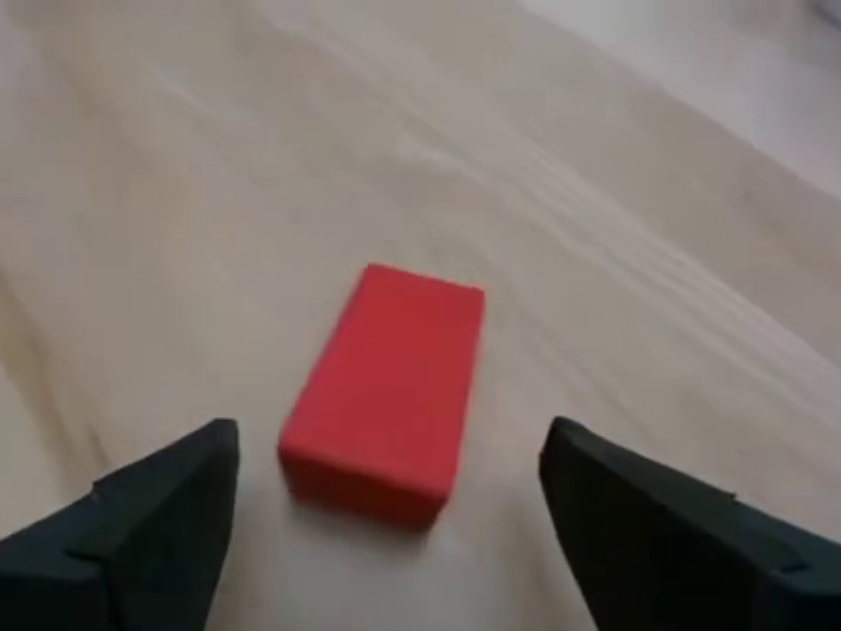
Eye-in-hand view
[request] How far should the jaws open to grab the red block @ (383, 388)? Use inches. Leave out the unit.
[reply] 1.2
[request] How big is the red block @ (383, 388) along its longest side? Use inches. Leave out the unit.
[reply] 2.1
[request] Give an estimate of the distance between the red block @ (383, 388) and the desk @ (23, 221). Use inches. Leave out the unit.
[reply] 4.4
